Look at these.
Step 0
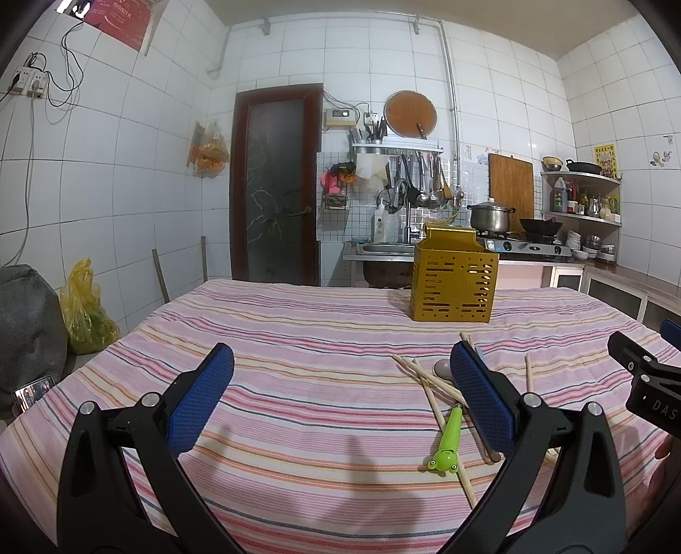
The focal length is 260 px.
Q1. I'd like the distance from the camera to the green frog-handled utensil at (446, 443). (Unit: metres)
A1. 0.17 meters

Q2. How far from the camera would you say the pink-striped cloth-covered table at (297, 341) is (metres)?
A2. 0.37 meters

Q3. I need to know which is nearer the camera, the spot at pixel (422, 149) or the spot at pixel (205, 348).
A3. the spot at pixel (205, 348)

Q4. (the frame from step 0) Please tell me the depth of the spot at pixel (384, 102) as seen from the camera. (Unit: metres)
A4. 1.53 meters

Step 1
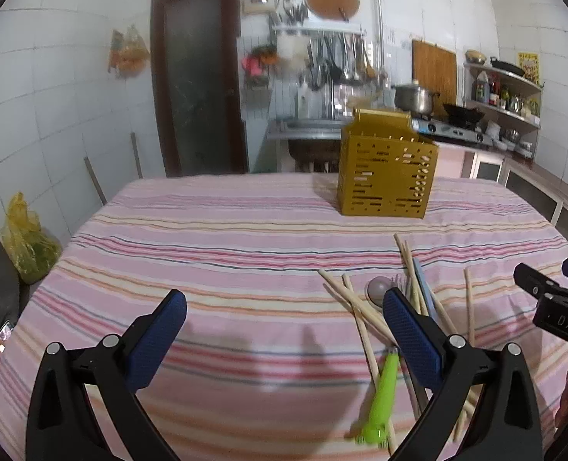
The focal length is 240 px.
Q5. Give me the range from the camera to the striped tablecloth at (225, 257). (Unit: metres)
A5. 0.29 meters

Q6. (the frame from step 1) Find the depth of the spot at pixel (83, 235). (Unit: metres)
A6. 0.31 meters

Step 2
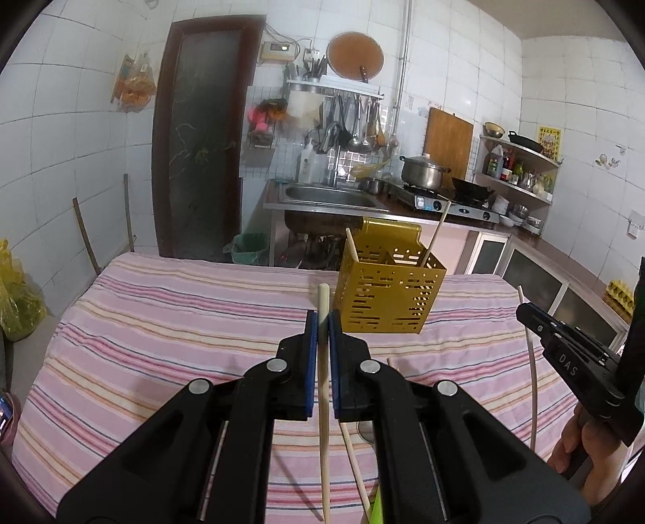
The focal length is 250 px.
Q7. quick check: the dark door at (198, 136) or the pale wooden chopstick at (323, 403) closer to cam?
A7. the pale wooden chopstick

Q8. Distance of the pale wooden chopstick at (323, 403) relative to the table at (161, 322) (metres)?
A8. 0.33 meters

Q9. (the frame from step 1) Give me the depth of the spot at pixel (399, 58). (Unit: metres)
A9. 1.20 meters

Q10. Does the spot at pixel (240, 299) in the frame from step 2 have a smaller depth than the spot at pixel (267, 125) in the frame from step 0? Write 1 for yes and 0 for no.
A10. 1

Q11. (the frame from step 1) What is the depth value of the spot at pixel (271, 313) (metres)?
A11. 0.22 meters

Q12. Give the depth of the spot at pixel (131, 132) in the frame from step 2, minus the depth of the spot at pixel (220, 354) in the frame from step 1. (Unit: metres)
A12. 0.97 meters

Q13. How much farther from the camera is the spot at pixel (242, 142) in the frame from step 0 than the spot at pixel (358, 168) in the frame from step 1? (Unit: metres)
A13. 1.30 meters

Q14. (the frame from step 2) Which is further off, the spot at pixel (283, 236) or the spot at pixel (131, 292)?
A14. the spot at pixel (283, 236)

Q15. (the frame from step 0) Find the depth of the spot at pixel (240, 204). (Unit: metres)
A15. 1.74 meters

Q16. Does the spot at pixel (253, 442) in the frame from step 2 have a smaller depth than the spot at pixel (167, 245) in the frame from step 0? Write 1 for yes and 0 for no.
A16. 1

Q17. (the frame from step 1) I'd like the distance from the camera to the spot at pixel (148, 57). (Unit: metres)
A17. 1.15 meters

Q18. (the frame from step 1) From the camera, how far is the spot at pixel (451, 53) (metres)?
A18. 1.11 meters

